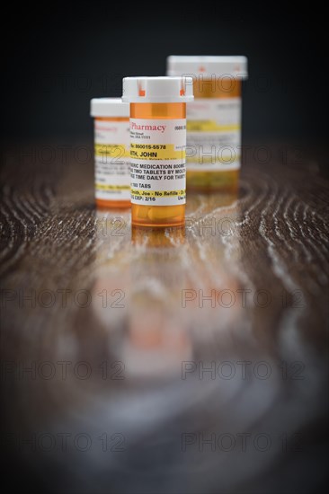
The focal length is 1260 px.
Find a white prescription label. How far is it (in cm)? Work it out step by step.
Location: (158, 162)
Endpoints: (157, 119), (158, 205)
Size in pixels = sqrt((158 - 157)**2 + (205 - 119)**2) = 86 px
Actual size ~ 4.4 cm
Depth = focal length * actual size / size in pixels = 1260 * 4.4 / 86 = 64.5 cm
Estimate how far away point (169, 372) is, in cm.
47.8
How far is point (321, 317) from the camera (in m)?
0.509
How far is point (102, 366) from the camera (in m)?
0.481
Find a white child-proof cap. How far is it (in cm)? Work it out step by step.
Location: (208, 66)
Endpoints: (167, 65), (246, 67)
Size in pixels = sqrt((246 - 167)**2 + (67 - 65)**2) = 79 px
Actual size ~ 4.8 cm
Depth = focal length * actual size / size in pixels = 1260 * 4.8 / 79 = 76.6 cm
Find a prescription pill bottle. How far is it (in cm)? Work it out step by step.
Location: (158, 149)
Endpoints: (158, 77), (158, 226)
Size in pixels = 226 - 77 = 149 px
Actual size ~ 7.5 cm
Depth = focal length * actual size / size in pixels = 1260 * 7.5 / 149 = 63.4 cm
